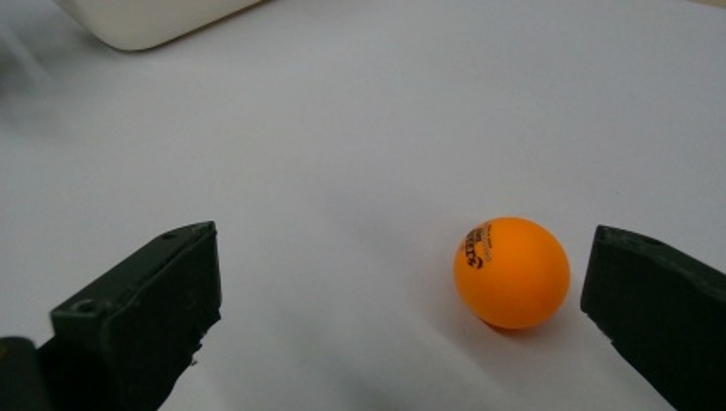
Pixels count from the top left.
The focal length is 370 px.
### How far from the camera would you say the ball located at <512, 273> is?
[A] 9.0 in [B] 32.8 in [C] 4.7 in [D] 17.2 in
C

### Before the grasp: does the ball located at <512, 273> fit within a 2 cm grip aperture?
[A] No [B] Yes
A

